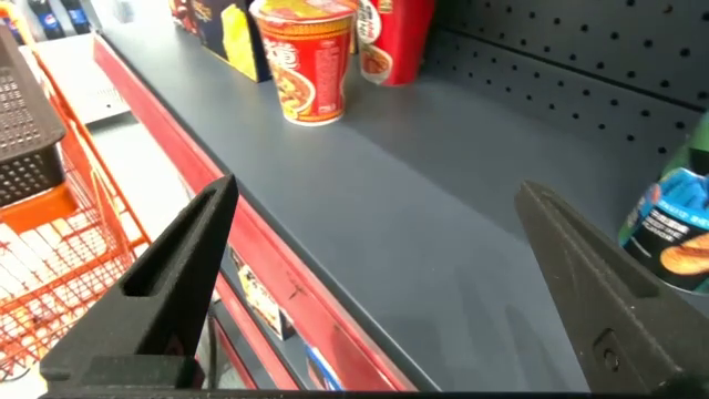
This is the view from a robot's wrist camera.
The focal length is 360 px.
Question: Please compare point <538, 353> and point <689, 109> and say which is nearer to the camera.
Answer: point <538, 353>

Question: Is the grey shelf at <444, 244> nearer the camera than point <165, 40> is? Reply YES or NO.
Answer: YES.

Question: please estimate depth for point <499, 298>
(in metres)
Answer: 0.217

